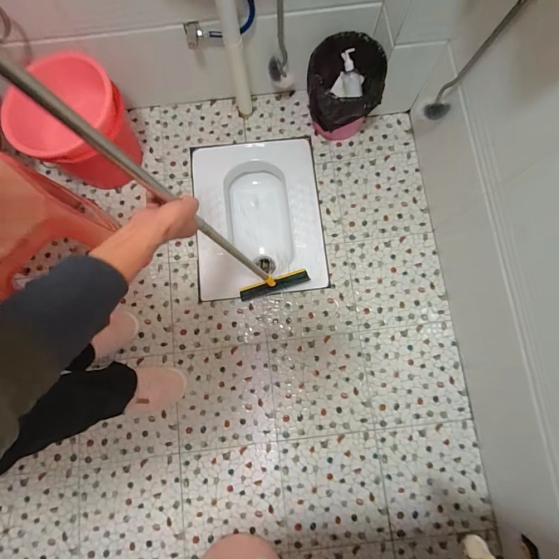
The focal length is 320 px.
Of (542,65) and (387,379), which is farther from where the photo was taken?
(387,379)

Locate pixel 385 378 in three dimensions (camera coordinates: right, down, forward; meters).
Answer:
(0.330, 0.311, 1.016)

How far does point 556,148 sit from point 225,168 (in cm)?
93.1

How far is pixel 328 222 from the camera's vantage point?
1115 mm

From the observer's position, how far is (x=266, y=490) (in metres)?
0.962

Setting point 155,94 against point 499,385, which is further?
point 155,94

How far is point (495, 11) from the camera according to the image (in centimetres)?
83.0

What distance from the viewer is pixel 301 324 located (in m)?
1.057

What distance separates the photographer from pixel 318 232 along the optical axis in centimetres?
110.0

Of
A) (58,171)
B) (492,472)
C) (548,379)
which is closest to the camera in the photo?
(548,379)

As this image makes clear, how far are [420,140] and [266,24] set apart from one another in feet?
1.944

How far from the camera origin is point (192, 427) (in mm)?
999

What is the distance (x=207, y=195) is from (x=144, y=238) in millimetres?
682

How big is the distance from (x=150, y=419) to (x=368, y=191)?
1031mm

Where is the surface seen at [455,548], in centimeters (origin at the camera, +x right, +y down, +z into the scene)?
(49.6, 75.8, 91.4)

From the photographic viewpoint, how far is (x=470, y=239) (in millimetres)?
1000

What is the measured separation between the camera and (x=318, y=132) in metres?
1.167

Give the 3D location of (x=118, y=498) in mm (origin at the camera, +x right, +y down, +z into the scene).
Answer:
(-475, 646, 959)

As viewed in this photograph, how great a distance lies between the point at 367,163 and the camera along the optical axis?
1.146m

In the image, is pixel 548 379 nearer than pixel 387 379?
Yes

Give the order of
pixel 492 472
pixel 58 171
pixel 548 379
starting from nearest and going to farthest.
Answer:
pixel 548 379 → pixel 492 472 → pixel 58 171

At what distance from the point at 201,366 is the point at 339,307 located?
0.481 metres

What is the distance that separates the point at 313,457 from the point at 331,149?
101.9 centimetres
